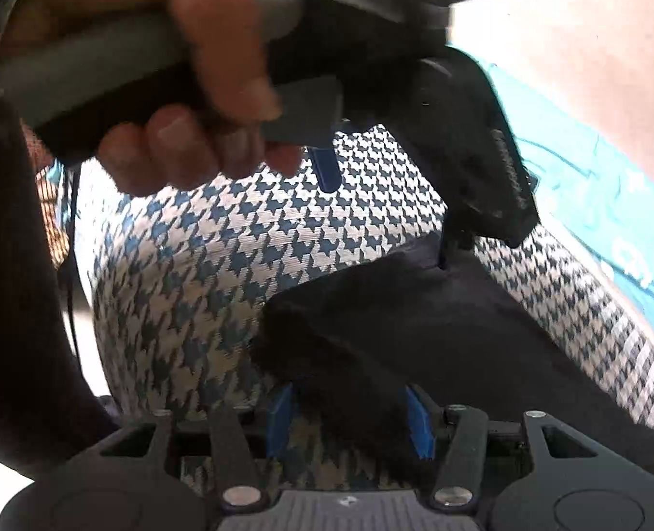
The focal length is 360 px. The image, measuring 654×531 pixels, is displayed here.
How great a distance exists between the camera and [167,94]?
3.45 inches

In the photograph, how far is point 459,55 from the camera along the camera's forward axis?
10.8cm

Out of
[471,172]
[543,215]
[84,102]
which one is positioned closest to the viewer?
[84,102]

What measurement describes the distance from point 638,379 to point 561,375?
0.526 feet

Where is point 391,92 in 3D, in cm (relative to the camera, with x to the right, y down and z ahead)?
(2.4, -6.9, 13.0)

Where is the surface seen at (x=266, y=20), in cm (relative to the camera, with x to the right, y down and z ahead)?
(-2.0, -7.7, 9.3)

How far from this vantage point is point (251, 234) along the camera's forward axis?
0.237 metres

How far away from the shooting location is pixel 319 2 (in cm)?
9.8

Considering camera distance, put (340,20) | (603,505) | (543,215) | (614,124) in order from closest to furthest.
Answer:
(603,505) < (340,20) < (543,215) < (614,124)

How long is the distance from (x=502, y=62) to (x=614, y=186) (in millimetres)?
567

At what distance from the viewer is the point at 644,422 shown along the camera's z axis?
0.726ft

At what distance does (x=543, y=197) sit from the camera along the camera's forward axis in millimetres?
473

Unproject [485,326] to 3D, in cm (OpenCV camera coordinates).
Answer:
(11.6, 4.3, 24.3)

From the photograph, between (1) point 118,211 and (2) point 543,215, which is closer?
(1) point 118,211

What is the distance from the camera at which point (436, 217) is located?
354mm

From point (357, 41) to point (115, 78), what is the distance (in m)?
0.080

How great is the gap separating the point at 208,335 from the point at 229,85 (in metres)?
0.130

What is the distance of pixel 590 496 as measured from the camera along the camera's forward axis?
1.60 inches

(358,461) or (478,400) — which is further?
(478,400)

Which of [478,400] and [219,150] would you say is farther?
[478,400]

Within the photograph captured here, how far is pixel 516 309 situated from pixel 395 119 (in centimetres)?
20.3

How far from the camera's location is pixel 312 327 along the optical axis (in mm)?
191
